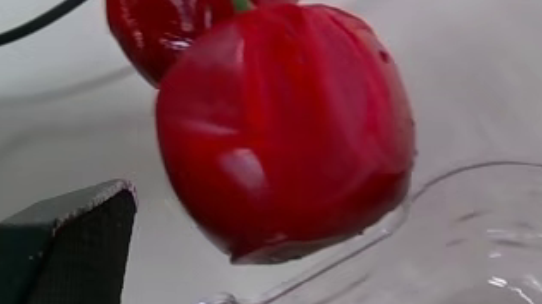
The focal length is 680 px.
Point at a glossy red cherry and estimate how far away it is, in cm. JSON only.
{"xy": [285, 114], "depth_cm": 7.0}
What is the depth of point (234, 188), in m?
0.071
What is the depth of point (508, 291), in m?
0.229
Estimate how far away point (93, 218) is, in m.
0.086
